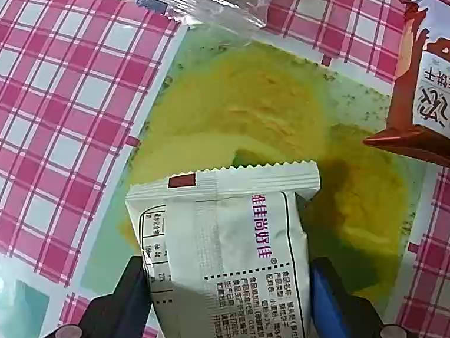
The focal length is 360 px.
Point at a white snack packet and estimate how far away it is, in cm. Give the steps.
Pixel: (223, 242)
Opposite edges: (152, 298), (308, 273)
Span in the image = √((308 - 152)² + (298 - 273)²) = 158 px
True span ≈ 4.9 cm
Distance from the camera = focal length · true span / span in the image = 360 · 4.9 / 158 = 11.2 cm
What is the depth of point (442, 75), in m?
0.12
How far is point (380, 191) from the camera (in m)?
0.13
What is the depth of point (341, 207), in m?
0.13
